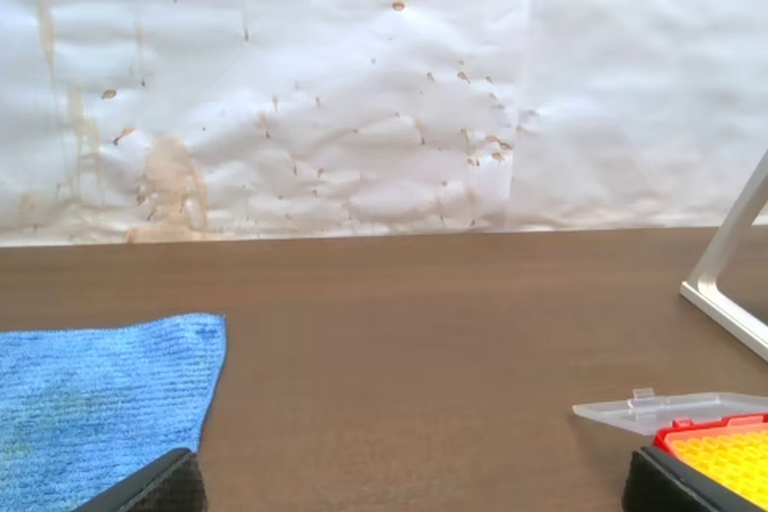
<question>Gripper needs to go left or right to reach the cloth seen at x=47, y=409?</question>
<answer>Left</answer>
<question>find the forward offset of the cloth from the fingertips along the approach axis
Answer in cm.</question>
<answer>About 18.4 cm</answer>
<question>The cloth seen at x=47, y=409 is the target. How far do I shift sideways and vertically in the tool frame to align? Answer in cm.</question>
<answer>Left by 24.9 cm, then down by 15.1 cm</answer>
